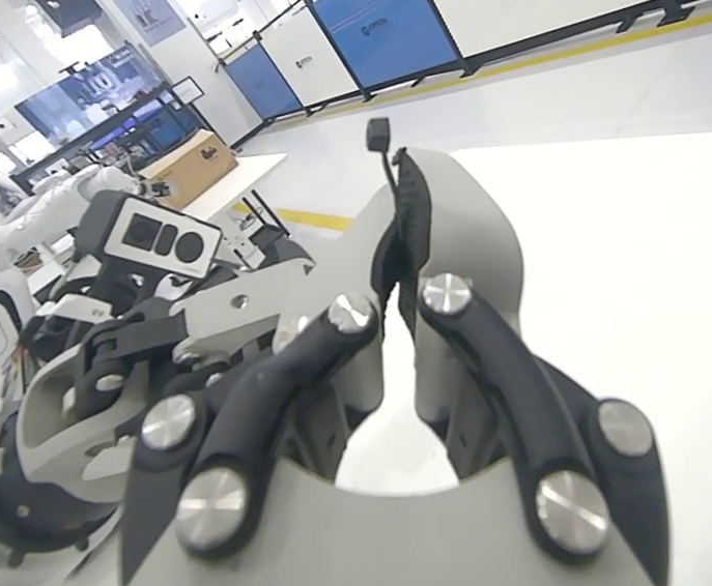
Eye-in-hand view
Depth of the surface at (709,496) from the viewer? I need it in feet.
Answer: roughly 0.8ft
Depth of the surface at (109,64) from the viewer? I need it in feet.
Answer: roughly 14.4ft
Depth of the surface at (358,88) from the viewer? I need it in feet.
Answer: roughly 11.9ft
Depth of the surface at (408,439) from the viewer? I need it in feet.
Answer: roughly 1.2ft
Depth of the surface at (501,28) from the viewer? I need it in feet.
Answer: roughly 8.1ft
